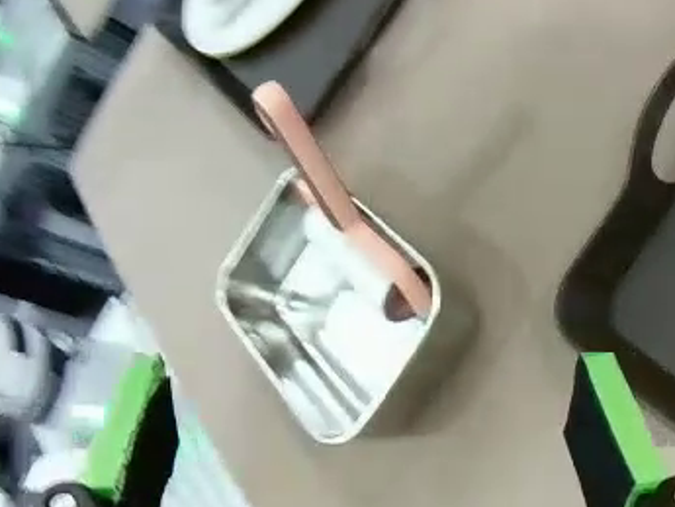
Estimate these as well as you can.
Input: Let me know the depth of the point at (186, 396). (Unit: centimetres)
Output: The camera is 60.9 cm from the point at (186, 396).
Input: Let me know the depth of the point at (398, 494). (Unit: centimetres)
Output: The camera is 43.3 cm from the point at (398, 494).
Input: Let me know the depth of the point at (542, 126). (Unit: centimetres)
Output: The camera is 43.2 cm from the point at (542, 126).
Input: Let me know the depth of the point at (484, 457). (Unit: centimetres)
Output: The camera is 39.9 cm from the point at (484, 457).
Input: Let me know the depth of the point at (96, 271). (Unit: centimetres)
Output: The camera is 225.4 cm from the point at (96, 271).
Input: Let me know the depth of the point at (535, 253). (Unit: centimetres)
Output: The camera is 41.3 cm from the point at (535, 253).
